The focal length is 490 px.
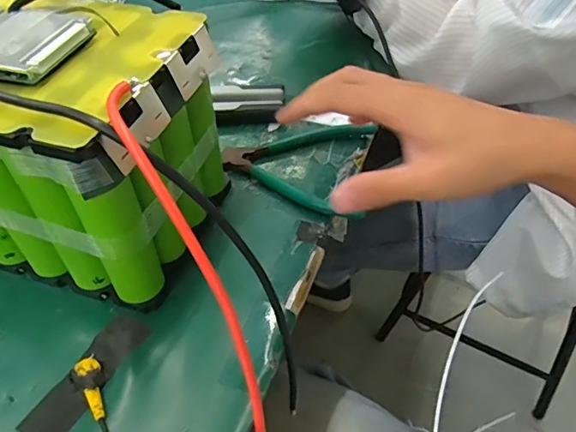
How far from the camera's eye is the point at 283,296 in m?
0.337

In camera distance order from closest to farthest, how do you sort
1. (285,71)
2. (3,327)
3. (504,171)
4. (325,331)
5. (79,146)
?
(79,146) < (504,171) < (3,327) < (285,71) < (325,331)

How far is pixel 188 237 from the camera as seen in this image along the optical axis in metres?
0.222

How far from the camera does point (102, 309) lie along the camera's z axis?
0.328 metres

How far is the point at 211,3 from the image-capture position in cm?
67.3

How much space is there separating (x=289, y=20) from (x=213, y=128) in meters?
0.350

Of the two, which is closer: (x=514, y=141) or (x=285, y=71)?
(x=514, y=141)

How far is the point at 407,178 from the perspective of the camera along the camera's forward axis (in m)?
0.280

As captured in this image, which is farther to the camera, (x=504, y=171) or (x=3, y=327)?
(x=3, y=327)

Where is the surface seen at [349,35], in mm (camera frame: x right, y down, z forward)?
(74, -217, 585)

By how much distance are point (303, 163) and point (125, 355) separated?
0.215 meters

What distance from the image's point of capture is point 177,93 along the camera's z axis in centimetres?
28.0

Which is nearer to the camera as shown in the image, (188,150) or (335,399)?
(188,150)

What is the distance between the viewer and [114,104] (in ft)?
0.750

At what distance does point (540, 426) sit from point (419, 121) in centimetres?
103.7

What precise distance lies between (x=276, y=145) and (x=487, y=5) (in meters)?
0.235

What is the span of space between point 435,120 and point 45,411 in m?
0.282

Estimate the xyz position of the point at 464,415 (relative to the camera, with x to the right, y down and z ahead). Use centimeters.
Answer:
(38.2, 43.3, 105.3)

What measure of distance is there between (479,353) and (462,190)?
34.13 inches

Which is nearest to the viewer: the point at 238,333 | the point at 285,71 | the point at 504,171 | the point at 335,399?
the point at 238,333

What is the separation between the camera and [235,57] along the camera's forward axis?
56.7 cm

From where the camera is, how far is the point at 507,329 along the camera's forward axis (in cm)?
98.9

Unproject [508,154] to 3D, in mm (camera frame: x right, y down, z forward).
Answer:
(122, -34, 269)
